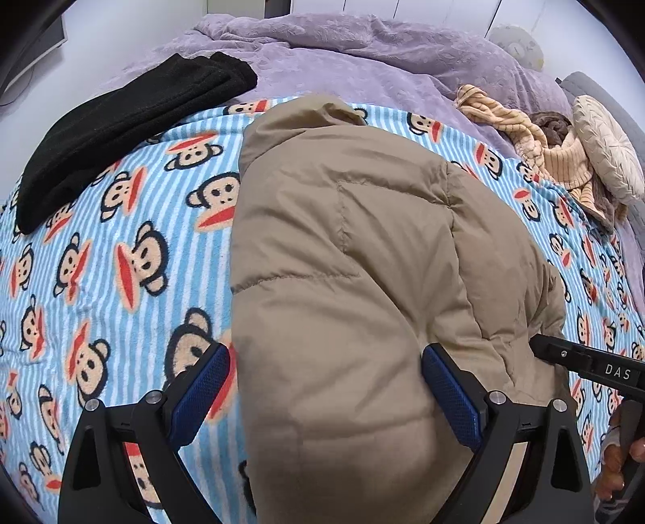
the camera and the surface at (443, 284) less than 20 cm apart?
yes
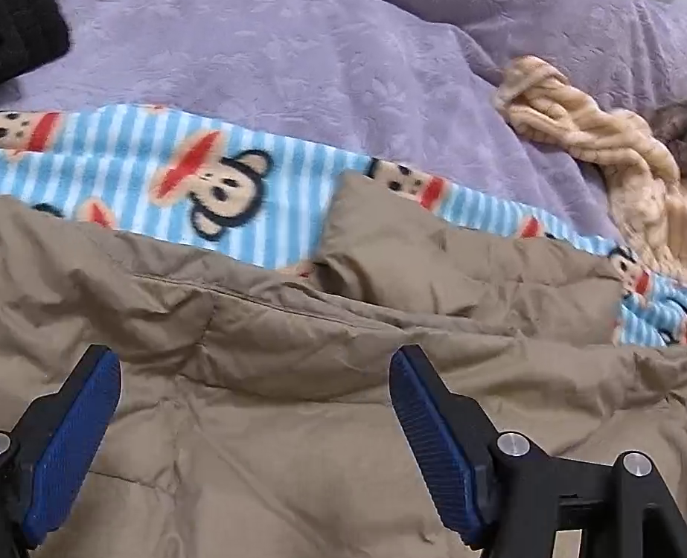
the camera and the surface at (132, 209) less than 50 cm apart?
yes
